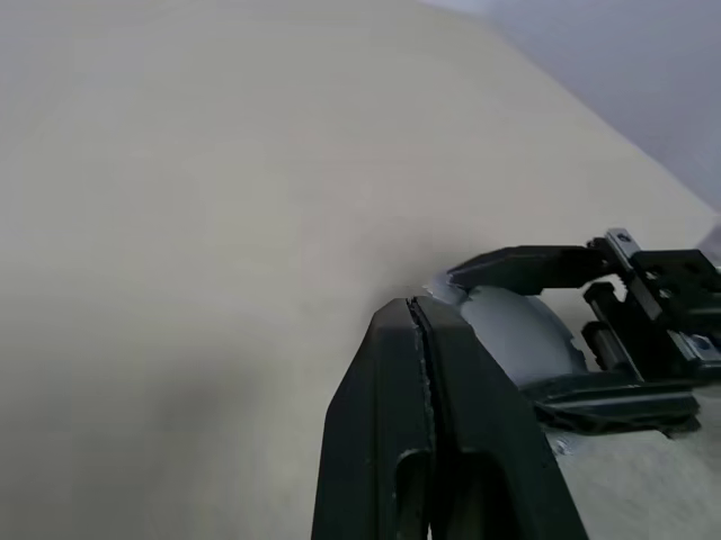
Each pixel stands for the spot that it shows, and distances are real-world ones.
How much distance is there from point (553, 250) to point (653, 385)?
0.074 m

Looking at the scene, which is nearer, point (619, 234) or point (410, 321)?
point (410, 321)

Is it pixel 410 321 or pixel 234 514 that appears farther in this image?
pixel 234 514

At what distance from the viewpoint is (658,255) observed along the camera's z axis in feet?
0.608

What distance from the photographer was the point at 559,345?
0.191 metres

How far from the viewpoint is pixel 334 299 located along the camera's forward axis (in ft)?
0.722

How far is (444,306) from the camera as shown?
3.45 inches

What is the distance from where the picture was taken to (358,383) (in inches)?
2.68

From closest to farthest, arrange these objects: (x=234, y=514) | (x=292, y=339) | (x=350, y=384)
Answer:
1. (x=350, y=384)
2. (x=234, y=514)
3. (x=292, y=339)

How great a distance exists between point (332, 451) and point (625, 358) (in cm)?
17.2

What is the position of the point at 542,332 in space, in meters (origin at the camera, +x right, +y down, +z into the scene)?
(0.080, 0.026, 0.193)

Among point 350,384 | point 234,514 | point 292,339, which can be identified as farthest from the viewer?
point 292,339

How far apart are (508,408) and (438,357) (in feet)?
0.042

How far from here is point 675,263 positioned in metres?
0.181

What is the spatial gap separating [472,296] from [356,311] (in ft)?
0.187

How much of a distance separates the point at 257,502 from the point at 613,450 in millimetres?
178

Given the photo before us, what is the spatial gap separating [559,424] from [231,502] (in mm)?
113

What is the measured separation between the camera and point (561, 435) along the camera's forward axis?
0.535 feet

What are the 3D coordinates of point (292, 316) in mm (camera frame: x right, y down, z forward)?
(-31, 20, 204)

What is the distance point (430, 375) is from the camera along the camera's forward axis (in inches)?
2.69

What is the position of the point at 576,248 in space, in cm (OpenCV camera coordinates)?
(10.2, -1.2, 20.8)

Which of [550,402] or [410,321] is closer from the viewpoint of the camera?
[410,321]

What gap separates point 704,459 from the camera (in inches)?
9.34
